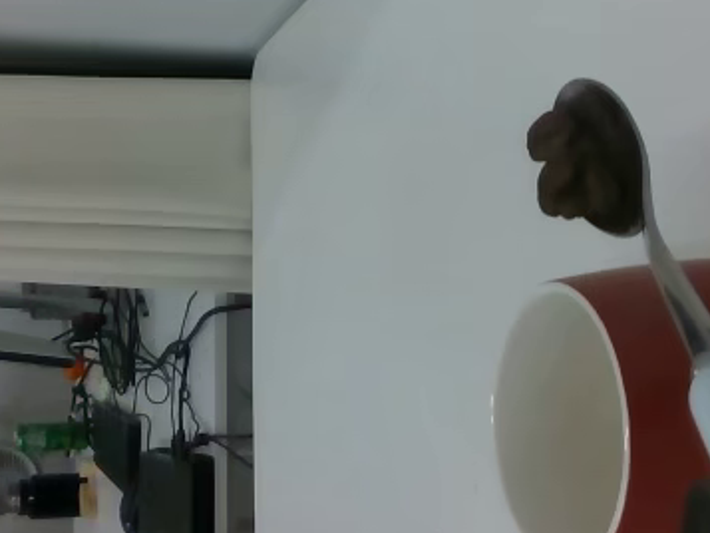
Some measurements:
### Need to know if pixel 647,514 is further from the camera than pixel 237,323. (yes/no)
No

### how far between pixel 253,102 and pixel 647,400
27.1 inches

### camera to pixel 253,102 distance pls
37.3 inches

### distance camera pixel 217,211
37.3 inches

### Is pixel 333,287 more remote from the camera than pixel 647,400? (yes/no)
Yes

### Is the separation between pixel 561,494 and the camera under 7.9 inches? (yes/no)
No

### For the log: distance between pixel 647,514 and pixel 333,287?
18.8 inches

